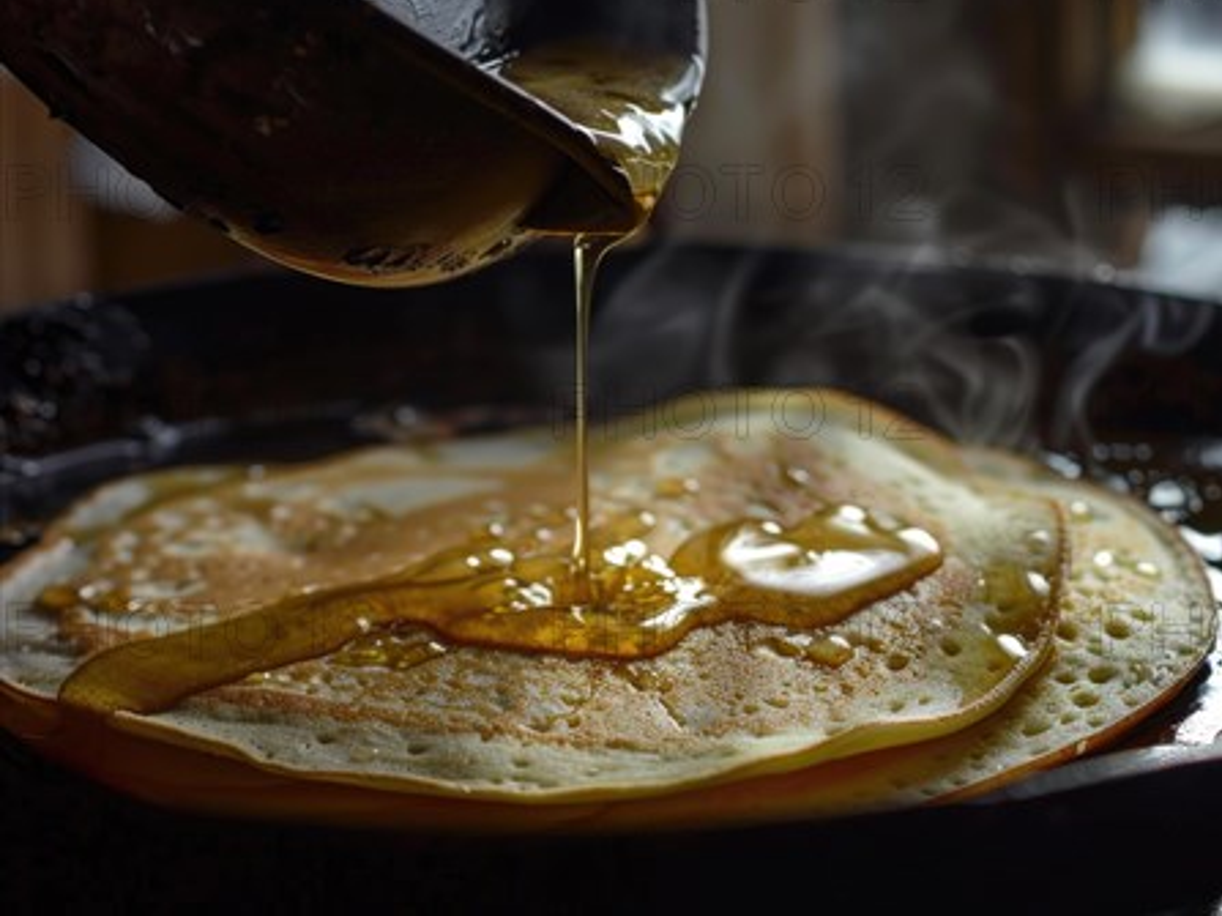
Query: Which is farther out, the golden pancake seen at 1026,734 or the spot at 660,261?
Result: spot at 660,261
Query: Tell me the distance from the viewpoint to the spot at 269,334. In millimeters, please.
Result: 690
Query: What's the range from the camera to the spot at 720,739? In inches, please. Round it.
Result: 19
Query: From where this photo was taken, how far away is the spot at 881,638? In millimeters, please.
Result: 515
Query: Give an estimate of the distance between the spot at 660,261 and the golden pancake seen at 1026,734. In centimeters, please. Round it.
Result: 24
